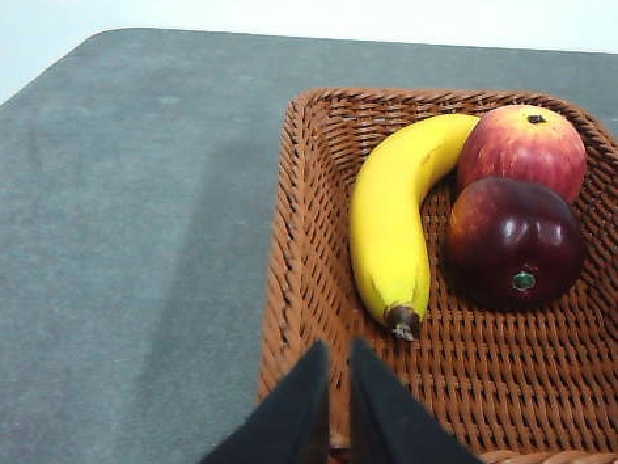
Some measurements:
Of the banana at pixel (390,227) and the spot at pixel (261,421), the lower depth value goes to the spot at pixel (261,421).
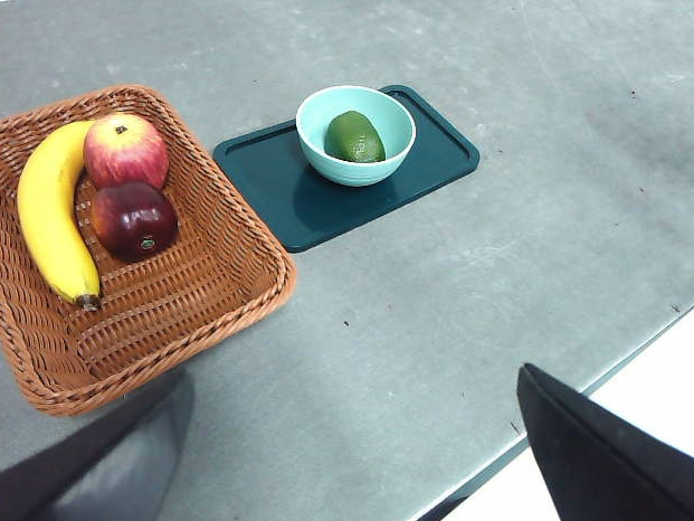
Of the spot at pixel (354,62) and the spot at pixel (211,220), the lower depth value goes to the spot at pixel (211,220).
